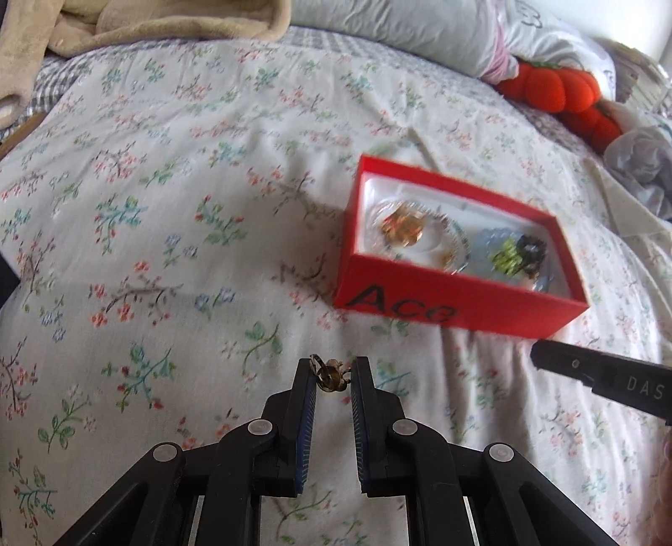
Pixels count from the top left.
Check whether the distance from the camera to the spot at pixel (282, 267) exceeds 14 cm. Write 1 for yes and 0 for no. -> 1
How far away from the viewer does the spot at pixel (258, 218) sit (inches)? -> approximately 8.5 in
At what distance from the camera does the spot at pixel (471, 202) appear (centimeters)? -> approximately 21.8 cm
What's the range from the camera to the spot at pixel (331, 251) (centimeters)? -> approximately 21.8 cm
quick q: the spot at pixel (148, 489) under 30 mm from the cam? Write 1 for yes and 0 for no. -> 0
